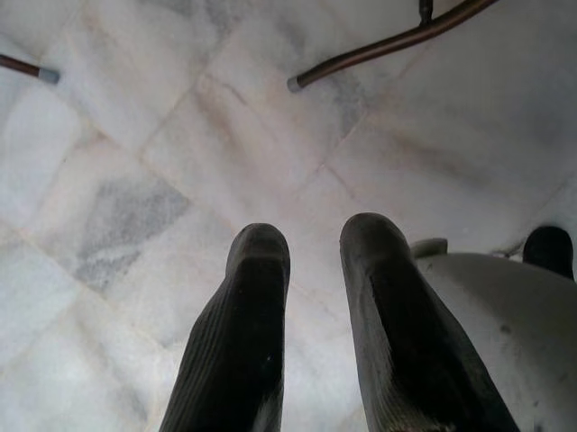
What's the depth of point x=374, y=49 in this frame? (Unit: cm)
Close to 52.9 cm.
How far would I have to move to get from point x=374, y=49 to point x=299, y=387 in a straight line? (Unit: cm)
57.5 cm or so.
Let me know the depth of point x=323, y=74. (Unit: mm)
Depth: 599 mm.
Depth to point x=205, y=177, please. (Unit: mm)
The camera is 676 mm from point x=205, y=177.
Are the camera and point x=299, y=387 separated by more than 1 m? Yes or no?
No.
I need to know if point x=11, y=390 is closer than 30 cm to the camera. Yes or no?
No.
